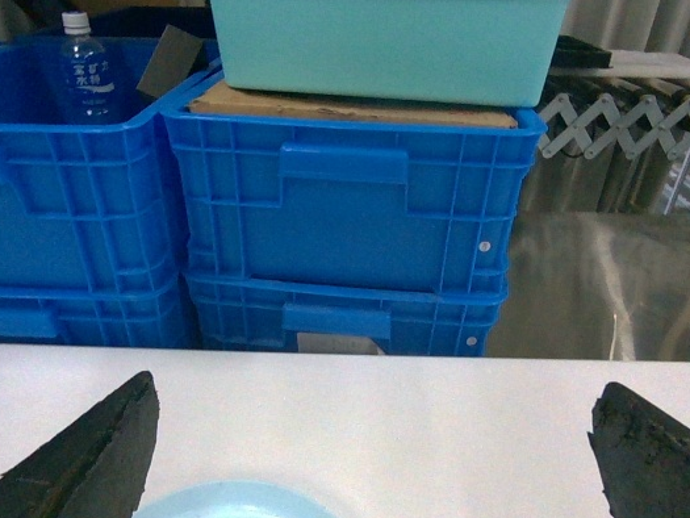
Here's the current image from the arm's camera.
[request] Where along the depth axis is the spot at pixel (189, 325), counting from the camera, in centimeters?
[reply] The camera is separated from the spot at pixel (189, 325) by 55.0 cm.
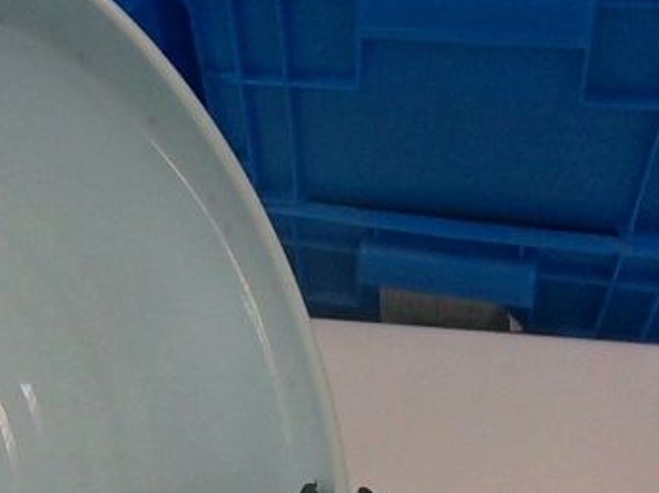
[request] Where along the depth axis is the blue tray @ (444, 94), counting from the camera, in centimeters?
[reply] The camera is separated from the blue tray @ (444, 94) by 40.3 cm.
